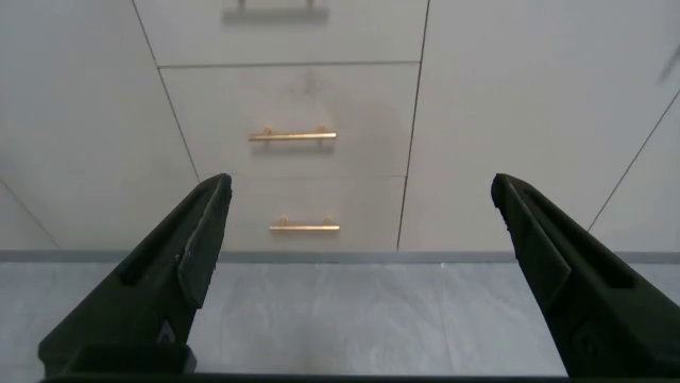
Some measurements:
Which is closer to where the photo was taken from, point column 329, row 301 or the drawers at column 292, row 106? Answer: The drawers at column 292, row 106
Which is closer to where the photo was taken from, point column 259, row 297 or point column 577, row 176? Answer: Point column 577, row 176
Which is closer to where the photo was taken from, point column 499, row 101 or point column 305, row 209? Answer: Point column 499, row 101
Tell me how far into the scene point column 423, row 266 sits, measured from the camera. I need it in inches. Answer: ~35.5 in
